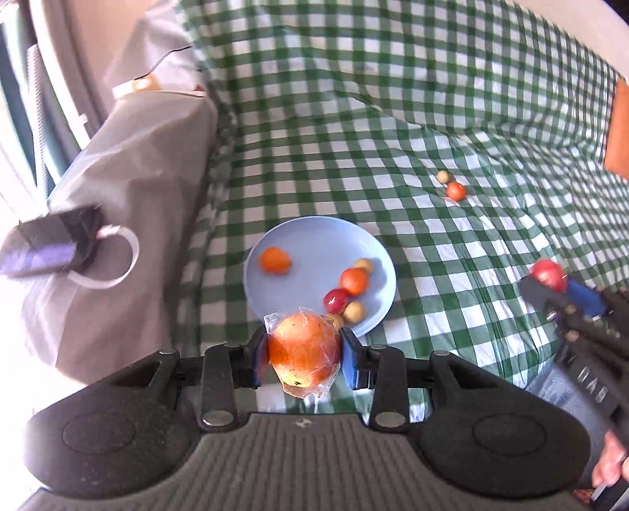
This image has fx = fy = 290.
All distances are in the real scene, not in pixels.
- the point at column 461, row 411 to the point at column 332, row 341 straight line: 7.1 cm
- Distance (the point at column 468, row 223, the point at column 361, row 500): 52.6 cm
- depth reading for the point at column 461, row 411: 5.6 cm
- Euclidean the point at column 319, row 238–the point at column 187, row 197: 20.9 cm
